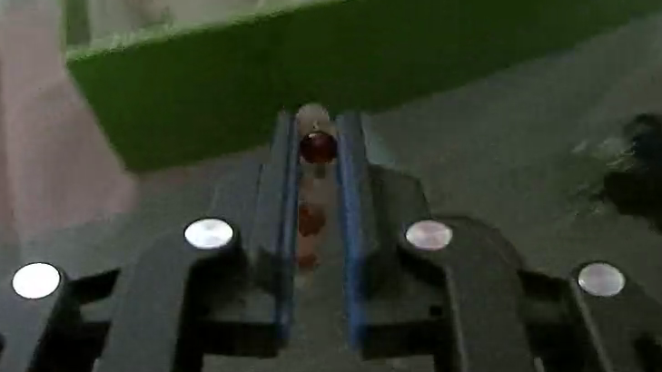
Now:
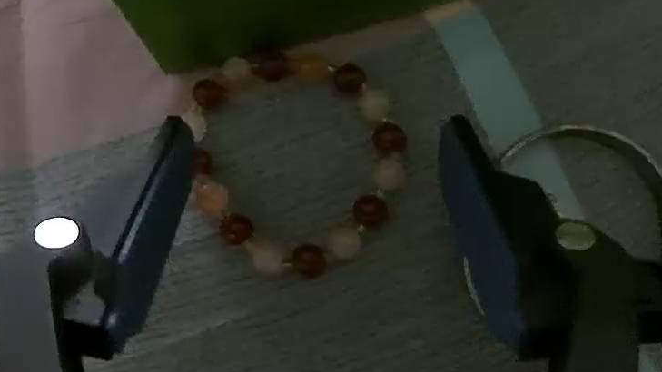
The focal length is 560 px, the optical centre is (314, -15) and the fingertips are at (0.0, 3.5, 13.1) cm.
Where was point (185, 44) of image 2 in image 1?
[146, 152]
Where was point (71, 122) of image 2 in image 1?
[50, 207]
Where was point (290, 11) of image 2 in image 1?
[226, 131]
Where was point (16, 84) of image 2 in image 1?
[1, 176]
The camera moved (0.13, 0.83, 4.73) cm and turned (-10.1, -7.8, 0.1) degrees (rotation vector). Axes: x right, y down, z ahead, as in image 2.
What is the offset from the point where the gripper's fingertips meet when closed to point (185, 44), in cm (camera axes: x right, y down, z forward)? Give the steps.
Match in image 1: (146, 152)
Lens distortion: too large to triangulate
Estimated depth ≈ 13.7 cm
Right of the camera = (x − centre x) × depth / focal length = (185 − 314) × 13.7 / 560 = -3.2 cm
Down from the camera = (y − centre y) × depth / focal length = (44 − (-15)) × 13.7 / 560 = 1.4 cm
Offset = (right, down, depth) − fingertips = (-3.2, 1.4, 13.7) − (0.0, 3.5, 13.1) = (-3.2, -2.1, 0.6) cm
Between the fingers? maybe
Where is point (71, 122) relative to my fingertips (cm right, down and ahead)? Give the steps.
Match in image 1: (50, 207)
Lens distortion: too large to triangulate
Estimated depth ≈ 14.4 cm
Right of the camera ≈ -6.9 cm
Down from the camera ≈ 3.9 cm
Offset = (right, down, depth) − fingertips = (-6.9, 3.9, 14.4) − (0.0, 3.5, 13.1) = (-6.9, 0.4, 1.3) cm
Between the fingers? no
